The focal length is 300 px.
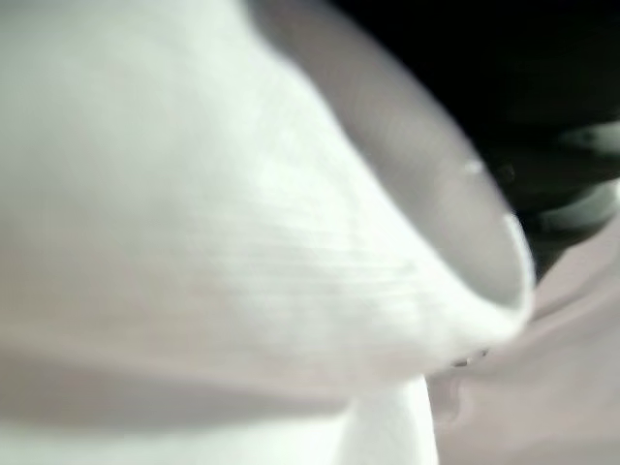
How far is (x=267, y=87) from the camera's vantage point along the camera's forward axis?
4.6cm

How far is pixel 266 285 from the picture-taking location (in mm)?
41

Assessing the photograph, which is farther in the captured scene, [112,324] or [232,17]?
[112,324]

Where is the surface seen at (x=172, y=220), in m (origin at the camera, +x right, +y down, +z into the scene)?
(-0.033, -0.006, 0.071)

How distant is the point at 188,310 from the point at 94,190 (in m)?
0.034

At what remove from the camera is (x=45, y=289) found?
6.8 centimetres

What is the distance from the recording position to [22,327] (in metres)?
0.071

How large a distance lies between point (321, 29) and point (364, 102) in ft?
0.049

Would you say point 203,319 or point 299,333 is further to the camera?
point 203,319

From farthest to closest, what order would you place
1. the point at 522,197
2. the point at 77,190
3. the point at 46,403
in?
the point at 522,197
the point at 77,190
the point at 46,403

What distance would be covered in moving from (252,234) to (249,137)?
22 millimetres

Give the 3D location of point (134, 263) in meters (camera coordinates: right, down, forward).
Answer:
(-0.042, 0.004, 0.070)

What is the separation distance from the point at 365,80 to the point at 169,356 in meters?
0.061

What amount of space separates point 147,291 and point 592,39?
11.6 centimetres

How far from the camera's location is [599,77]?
75 millimetres

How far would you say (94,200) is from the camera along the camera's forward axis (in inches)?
2.58

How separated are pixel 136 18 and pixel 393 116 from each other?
5.2cm

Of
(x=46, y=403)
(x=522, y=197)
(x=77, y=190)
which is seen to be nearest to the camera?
(x=46, y=403)

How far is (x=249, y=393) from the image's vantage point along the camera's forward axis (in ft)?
0.174

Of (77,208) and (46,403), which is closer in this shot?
(46,403)

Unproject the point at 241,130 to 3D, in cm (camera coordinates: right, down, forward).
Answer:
(-2.1, -3.4, 8.7)

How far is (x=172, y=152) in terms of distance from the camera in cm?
9.1

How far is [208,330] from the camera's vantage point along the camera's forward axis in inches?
3.09
